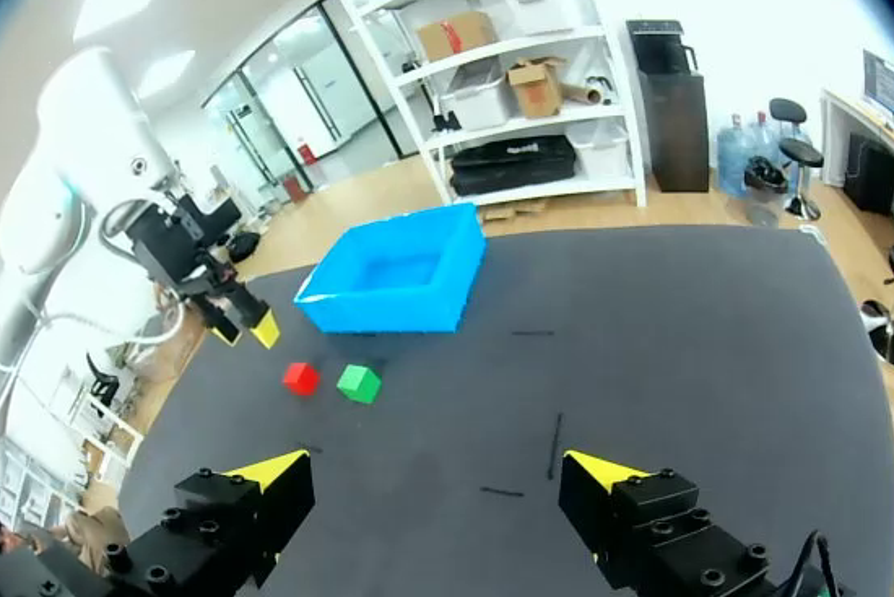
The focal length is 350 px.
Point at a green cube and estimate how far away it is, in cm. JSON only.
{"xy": [360, 383], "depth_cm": 35.5}
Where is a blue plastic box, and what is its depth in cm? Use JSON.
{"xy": [399, 272], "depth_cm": 51.5}
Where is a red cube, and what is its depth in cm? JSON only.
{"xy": [301, 378], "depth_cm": 40.4}
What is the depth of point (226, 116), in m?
3.216
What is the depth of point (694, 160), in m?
1.297
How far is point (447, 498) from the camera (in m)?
0.267
